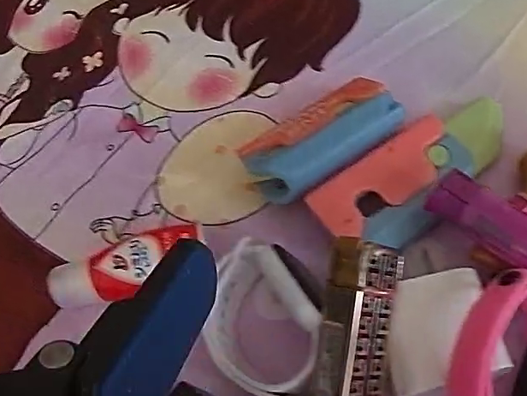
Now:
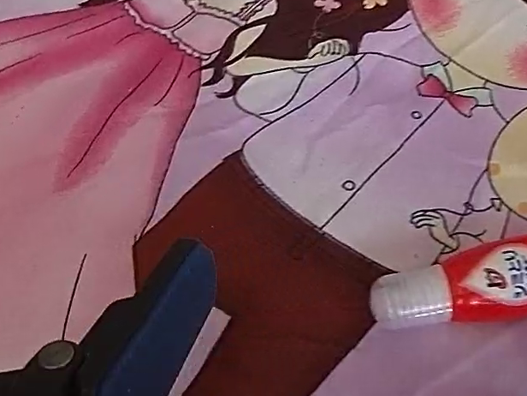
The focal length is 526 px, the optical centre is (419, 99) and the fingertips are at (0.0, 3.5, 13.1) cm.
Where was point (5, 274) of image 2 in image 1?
out of view
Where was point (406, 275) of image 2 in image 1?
[70, 266]
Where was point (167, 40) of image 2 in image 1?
out of view
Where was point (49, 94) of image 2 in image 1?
out of view
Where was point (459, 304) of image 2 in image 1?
[96, 284]
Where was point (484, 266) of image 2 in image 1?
[114, 253]
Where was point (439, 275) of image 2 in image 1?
[84, 263]
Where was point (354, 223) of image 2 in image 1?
[55, 233]
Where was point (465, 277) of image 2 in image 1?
[99, 262]
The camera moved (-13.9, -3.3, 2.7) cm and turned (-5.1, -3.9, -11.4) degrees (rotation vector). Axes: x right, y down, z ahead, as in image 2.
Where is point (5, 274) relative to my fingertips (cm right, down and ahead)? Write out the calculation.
In image 1: out of view, so can't triangulate
Depth ≈ 13.9 cm
Right of the camera ≈ -15.0 cm
Down from the camera ≈ 6.4 cm
From the fingertips = (right, down, depth) - fingertips = (-15.0, 6.4, 13.9) - (0.0, 3.5, 13.1) = (-15.0, 2.9, 0.8) cm
Would the fingertips close on that exact spot? no
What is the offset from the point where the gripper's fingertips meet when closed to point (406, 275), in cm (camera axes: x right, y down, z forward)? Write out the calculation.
In image 1: (70, 266)
Lens distortion: too large to triangulate
Depth ≈ 16.2 cm
Right of the camera ≈ -0.4 cm
Down from the camera ≈ 5.6 cm
From the fingertips = (right, down, depth) - fingertips = (-0.4, 5.6, 16.2) - (0.0, 3.5, 13.1) = (-0.4, 2.1, 3.1) cm
Would the fingertips close on that exact spot? no
